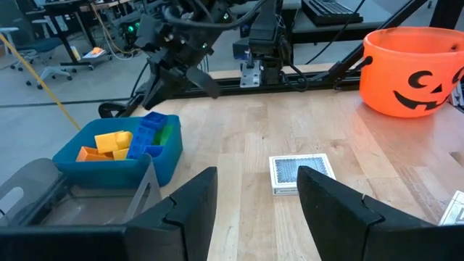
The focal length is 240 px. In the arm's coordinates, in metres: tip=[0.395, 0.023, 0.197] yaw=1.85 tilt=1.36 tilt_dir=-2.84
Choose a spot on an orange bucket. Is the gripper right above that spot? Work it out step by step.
Orange bucket: at (416, 69)
Where the gripper would land: below the image
Gap right in the image: about 0.282 m
Gap up in the image: about 0.294 m
Image right, in the arm's axes = (cos(yaw), sin(yaw)) = (cos(1.85), sin(1.85)) = (-0.276, 0.961)
Image up, in the arm's axes = (-sin(yaw), cos(yaw)) = (-0.961, -0.276)
Move = gap right * image right + gap up * image up = 0.282 * (-0.276, 0.961) + 0.294 * (-0.961, -0.276) = (-0.360, 0.190) m
New position = tip + move = (0.395, 0.023) + (-0.360, 0.190) = (0.035, 0.213) m
Length of the move = sqrt((-0.360)^2 + 0.190^2) = 0.407 m
Lined up (within 0.02 m)? 0.407 >= 0.02, so no
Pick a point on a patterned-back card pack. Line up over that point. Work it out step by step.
Patterned-back card pack: at (287, 172)
Where the gripper would land: below the image
Gap right in the image: about 0.052 m
Gap up in the image: about 0.185 m
Image right, in the arm's axes = (cos(yaw), sin(yaw)) = (cos(1.85), sin(1.85)) = (-0.276, 0.961)
Image up, in the arm's axes = (-sin(yaw), cos(yaw)) = (-0.961, -0.276)
Move = gap right * image right + gap up * image up = 0.052 * (-0.276, 0.961) + 0.185 * (-0.961, -0.276) = (-0.192, -0.001) m
New position = tip + move = (0.395, 0.023) + (-0.192, -0.001) = (0.203, 0.022) m
Length of the move = sqrt((-0.192)^2 + (-0.001)^2) = 0.192 m
Already lined up (within 0.02 m)? 0.192 >= 0.02, so no
